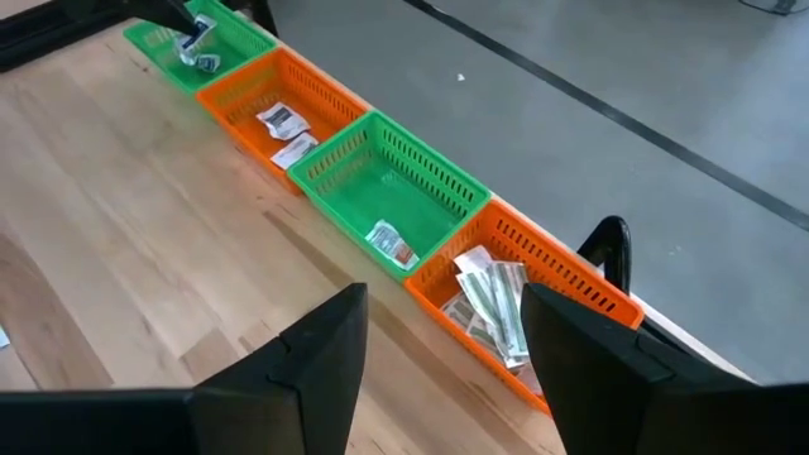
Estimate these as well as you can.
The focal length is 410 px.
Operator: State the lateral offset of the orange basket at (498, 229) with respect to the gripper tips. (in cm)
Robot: right by 6.6
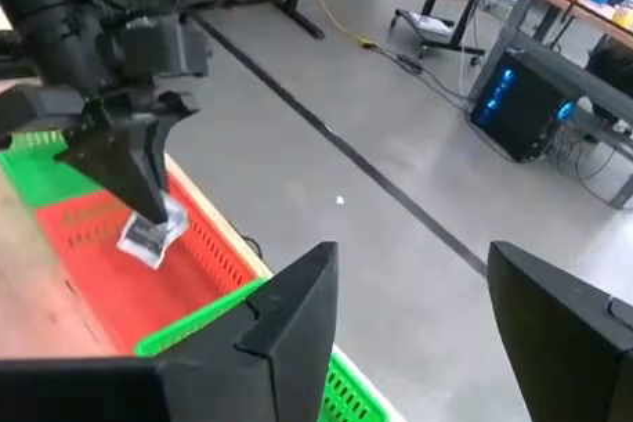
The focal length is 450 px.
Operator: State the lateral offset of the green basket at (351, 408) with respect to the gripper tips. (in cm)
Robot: left by 3.0
